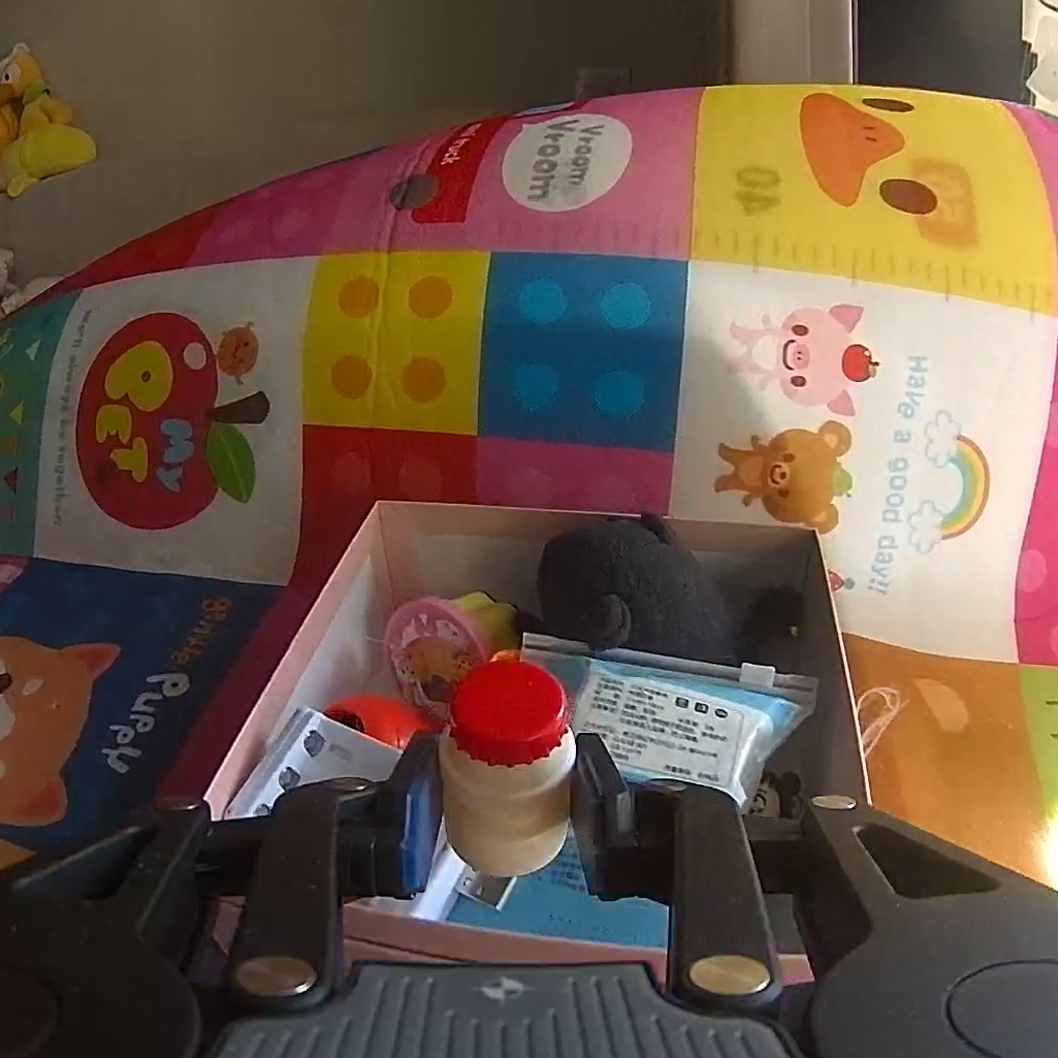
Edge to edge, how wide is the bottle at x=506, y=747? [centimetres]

About 2.1 cm.

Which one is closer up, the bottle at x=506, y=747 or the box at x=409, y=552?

The bottle.

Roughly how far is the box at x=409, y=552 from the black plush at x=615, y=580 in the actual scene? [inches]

About 4.4 in.

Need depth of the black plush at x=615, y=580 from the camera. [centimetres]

About 27.0 cm.

